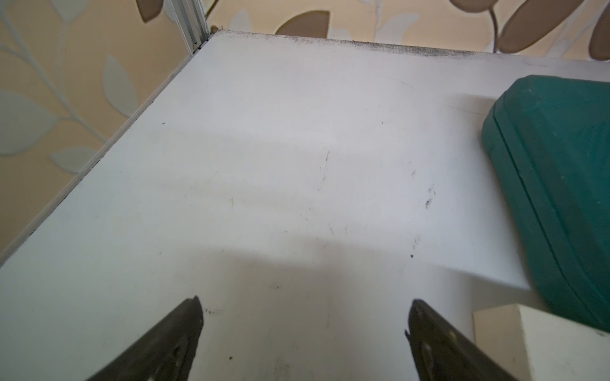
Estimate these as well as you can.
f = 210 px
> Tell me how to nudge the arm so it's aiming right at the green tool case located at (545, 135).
17.0 cm right; 5.2 cm up
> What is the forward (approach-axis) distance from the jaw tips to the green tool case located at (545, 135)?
about 8.6 cm
